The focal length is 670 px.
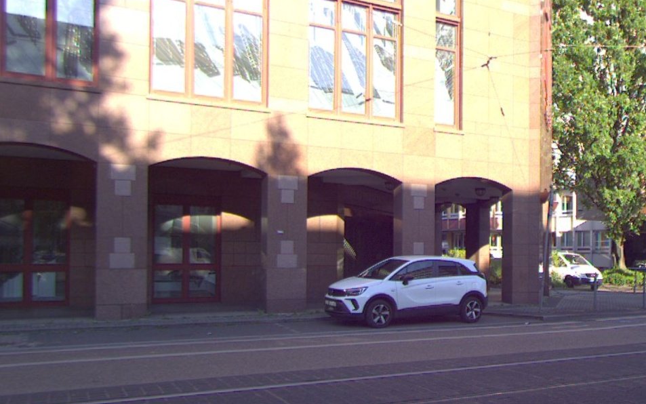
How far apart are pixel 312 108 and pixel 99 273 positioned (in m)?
6.20

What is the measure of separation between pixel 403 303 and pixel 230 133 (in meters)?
5.67

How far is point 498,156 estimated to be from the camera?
1951cm

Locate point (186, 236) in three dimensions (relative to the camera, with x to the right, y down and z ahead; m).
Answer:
(-3.70, 0.94, 19.66)

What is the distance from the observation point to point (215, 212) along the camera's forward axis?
65.0 ft

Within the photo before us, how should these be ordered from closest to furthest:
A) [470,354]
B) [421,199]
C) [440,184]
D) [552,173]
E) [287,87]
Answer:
[470,354], [287,87], [421,199], [440,184], [552,173]

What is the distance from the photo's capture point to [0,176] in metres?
18.1

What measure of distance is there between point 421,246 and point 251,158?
4633mm

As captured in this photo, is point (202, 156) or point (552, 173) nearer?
point (202, 156)

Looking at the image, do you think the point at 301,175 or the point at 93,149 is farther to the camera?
the point at 301,175

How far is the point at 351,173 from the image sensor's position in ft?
68.4

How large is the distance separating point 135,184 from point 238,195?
14.0 feet

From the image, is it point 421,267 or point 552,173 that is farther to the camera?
point 552,173

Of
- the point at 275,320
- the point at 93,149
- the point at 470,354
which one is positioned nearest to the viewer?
the point at 470,354

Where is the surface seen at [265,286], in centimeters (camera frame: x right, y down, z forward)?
(-136, 200, 1685)

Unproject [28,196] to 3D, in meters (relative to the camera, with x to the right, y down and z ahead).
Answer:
(-7.17, -0.08, 18.39)

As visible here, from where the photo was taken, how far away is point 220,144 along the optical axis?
1663 centimetres

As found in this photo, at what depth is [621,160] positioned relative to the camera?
1359 inches

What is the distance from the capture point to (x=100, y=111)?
15787 mm

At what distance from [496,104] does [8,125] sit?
12.3 m

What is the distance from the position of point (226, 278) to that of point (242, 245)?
1.00 metres

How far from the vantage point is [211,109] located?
54.4ft

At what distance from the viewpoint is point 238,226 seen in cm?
1976
